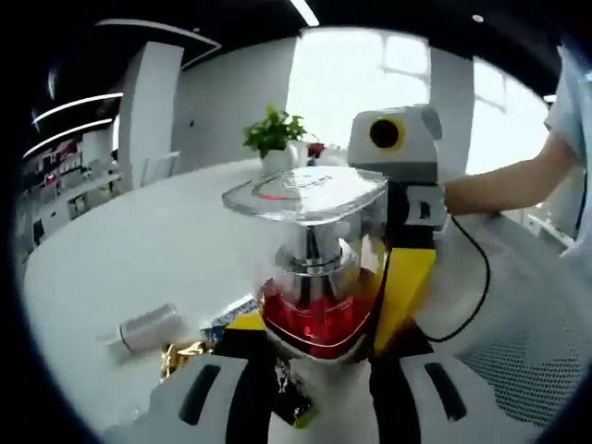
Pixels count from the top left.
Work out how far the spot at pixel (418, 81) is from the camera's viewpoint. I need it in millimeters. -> 1646 mm, roughly.
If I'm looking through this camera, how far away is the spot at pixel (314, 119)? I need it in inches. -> 84.5 in from the camera.
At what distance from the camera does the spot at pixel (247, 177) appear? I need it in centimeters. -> Approximately 88.5 cm.
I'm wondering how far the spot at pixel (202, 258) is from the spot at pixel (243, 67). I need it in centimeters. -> Somewhere around 293.5 cm.
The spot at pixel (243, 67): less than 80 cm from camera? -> No.
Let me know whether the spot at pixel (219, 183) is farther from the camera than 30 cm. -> Yes.
